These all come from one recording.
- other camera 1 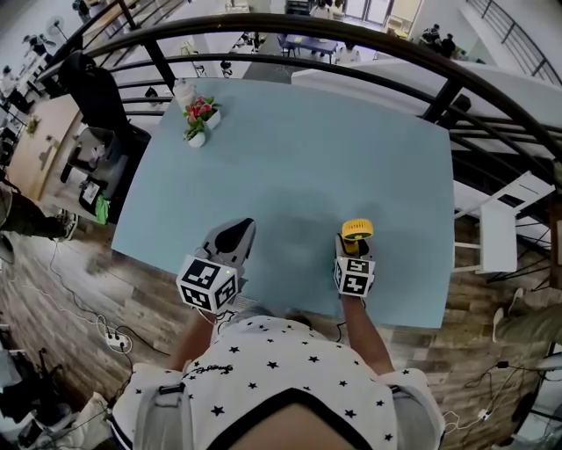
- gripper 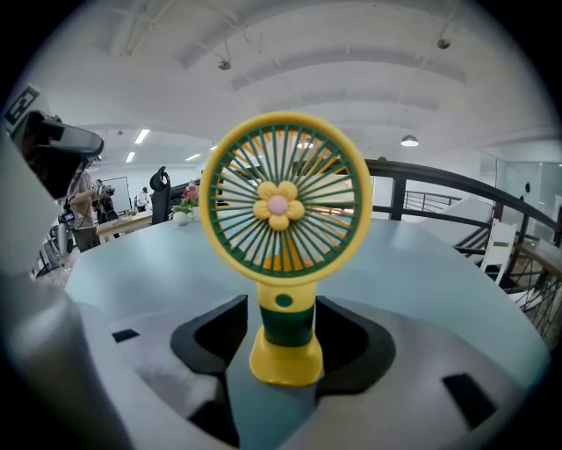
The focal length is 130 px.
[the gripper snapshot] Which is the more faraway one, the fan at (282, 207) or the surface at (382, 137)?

the surface at (382, 137)

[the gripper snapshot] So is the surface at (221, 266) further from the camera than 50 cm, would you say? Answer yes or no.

no

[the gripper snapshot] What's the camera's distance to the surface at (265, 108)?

336 cm

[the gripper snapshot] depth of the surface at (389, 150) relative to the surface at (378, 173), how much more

408 cm

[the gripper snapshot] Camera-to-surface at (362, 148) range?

515 cm

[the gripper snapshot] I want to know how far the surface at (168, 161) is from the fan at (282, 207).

784 cm

